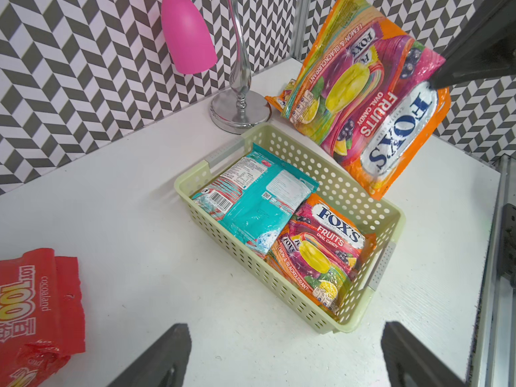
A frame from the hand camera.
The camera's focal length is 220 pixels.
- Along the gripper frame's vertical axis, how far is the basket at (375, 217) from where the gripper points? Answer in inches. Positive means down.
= 4.5
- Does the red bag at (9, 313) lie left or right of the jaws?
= left
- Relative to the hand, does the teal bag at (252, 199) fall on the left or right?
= left
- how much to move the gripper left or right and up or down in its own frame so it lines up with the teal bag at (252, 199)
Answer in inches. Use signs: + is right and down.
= -1.2, 2.8
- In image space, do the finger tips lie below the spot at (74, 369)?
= no
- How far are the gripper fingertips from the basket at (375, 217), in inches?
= 13.4
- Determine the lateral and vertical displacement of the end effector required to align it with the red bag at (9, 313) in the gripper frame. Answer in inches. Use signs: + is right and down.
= -10.8, 4.6
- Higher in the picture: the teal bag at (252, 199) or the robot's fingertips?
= the teal bag at (252, 199)
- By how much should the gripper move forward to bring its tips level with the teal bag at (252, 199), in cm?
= 24.8
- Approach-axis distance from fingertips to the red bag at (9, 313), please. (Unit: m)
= 0.096
